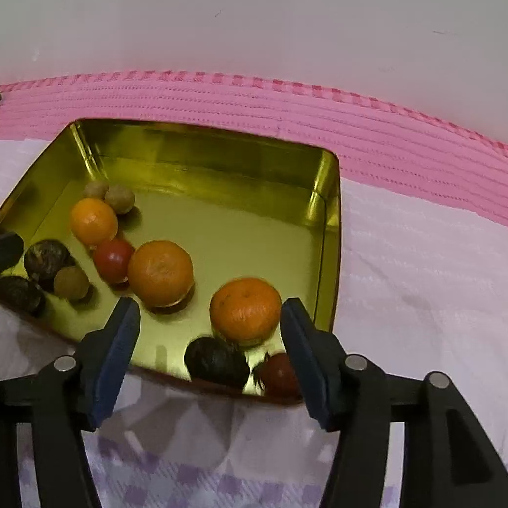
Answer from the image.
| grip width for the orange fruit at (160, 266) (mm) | 41 |
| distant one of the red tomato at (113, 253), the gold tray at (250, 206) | gold tray |
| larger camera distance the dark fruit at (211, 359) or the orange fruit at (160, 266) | orange fruit |
